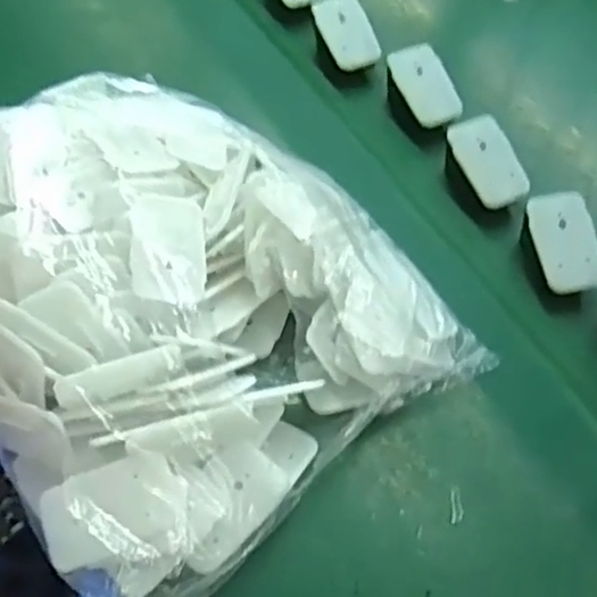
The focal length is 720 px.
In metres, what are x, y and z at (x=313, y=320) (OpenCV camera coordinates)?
(0.009, 0.013, 0.441)

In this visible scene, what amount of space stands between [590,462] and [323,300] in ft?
0.682

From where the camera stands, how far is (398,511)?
1.370 feet

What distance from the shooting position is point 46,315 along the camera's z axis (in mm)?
412

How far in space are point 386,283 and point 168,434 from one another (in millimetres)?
157

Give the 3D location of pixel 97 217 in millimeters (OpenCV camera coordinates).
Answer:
(-122, -49, 441)

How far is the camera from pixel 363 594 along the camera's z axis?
15.64 inches

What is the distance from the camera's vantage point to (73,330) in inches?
16.41

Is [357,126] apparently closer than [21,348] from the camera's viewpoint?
No

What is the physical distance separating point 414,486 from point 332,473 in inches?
1.93

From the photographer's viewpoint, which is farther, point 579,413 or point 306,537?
point 579,413

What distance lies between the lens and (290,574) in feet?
1.311

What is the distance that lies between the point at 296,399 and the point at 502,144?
0.257 metres

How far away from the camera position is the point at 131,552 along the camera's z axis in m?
0.371

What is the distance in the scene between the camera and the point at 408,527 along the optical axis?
415mm

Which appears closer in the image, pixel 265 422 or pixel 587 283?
pixel 265 422

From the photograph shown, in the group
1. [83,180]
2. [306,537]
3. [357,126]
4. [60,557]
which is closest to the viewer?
[60,557]

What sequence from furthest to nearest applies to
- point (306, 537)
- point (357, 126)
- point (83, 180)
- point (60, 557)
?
point (357, 126) → point (83, 180) → point (306, 537) → point (60, 557)

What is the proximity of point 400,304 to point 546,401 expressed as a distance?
130 millimetres

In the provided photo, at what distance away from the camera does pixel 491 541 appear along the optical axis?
1.372 feet

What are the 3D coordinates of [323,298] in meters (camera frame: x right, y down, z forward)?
(0.016, 0.000, 0.447)

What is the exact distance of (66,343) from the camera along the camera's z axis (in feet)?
1.370

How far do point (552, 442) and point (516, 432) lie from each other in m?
0.024
